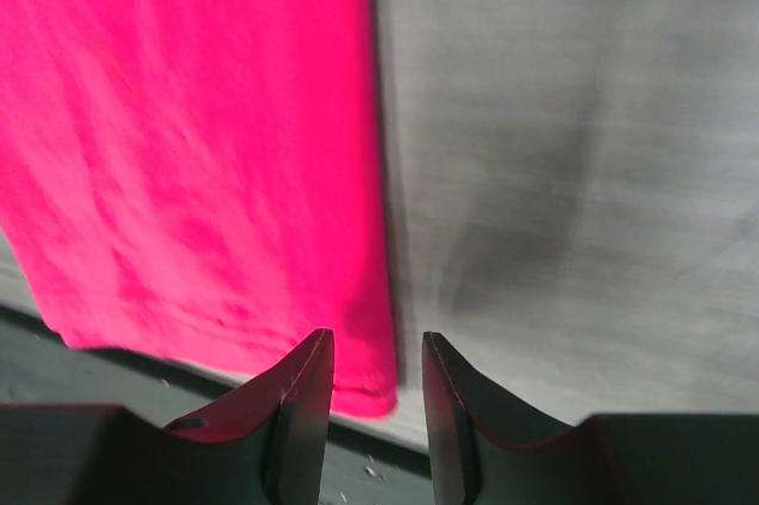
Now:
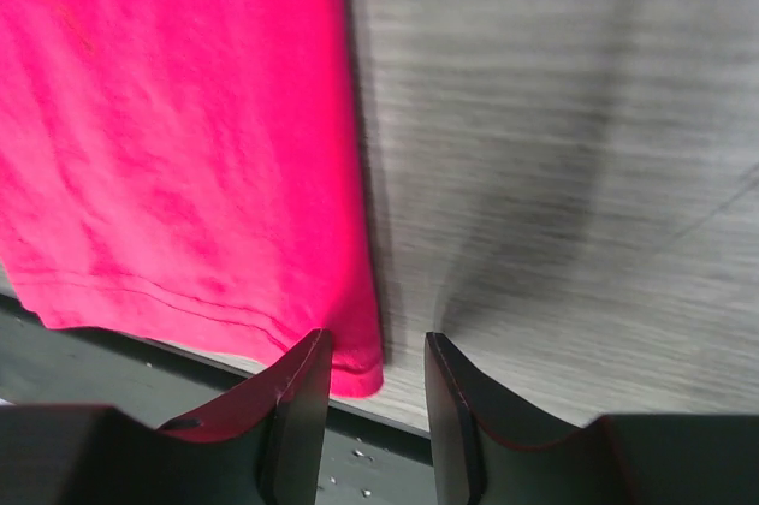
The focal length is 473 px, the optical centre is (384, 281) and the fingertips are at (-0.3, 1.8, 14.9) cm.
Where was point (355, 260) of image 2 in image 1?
[374, 287]
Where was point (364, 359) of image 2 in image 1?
[380, 381]
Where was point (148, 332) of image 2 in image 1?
[170, 353]
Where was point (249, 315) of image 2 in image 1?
[270, 338]
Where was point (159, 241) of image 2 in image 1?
[186, 267]
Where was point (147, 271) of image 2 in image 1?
[173, 295]
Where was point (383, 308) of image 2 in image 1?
[399, 333]
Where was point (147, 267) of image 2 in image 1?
[173, 292]
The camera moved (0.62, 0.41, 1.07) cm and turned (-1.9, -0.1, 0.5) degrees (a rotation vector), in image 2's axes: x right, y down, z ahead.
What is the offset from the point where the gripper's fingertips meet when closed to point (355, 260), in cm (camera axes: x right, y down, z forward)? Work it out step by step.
In image 1: (374, 287)
Lens distortion: small
With the camera's turn undone = (374, 287) rotated by (1.9, 0.1, -0.5) degrees = (375, 271)
Shift in x = 375 - 355 = 20 px
Pixels from centre = 375 - 384 = -9 px
Depth = (focal length * move right - pixels from centre * move ahead) / shift = (473 * 0.62 - (-9) * 1.07) / 20 = (293.26 - (-9.63)) / 20 = 302.89 / 20 = 15.1 cm
Right of the camera = (x - centre x) * depth / focal length = (355 - 384) * 15.1 / 473 = -0.9 cm
Down from the camera = (y - centre y) * depth / focal length = (260 - 281) * 15.1 / 473 = -0.7 cm
Offset = (right, down, depth) - fingertips = (-0.9, -0.7, 15.1) - (-0.3, 1.8, 14.9) = (-0.6, -2.5, 0.2) cm
Would closing now pinch that exact spot? no
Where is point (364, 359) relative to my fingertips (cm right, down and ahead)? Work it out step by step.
In image 1: (380, 381)
Lens distortion: small
With the camera's turn undone = (380, 381) rotated by (1.9, 0.1, -0.5) degrees = (382, 365)
Shift in x = 382 - 364 = 18 px
Pixels from centre = 382 - 384 = -2 px
Depth = (focal length * move right - pixels from centre * move ahead) / shift = (473 * 0.62 - (-2) * 1.07) / 18 = (293.26 - (-2.14)) / 18 = 295.4 / 18 = 16.4 cm
Right of the camera = (x - centre x) * depth / focal length = (364 - 384) * 16.4 / 473 = -0.7 cm
Down from the camera = (y - centre y) * depth / focal length = (359 - 281) * 16.4 / 473 = 2.7 cm
Offset = (right, down, depth) - fingertips = (-0.7, 2.7, 16.4) - (-0.3, 1.8, 14.9) = (-0.4, 0.9, 1.5) cm
Would closing now pinch that exact spot? maybe
